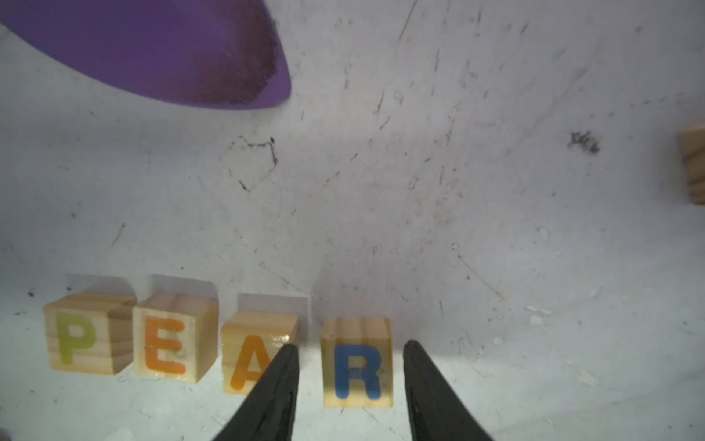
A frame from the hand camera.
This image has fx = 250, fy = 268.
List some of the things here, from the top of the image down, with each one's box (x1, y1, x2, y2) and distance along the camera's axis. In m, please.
- purple plastic object: [0, 0, 291, 109], 0.093 m
- wooden letter block: [44, 293, 136, 375], 0.108 m
- wooden letter block: [133, 293, 218, 383], 0.107 m
- wooden letter block: [221, 311, 299, 395], 0.105 m
- wooden letter block: [321, 318, 393, 408], 0.098 m

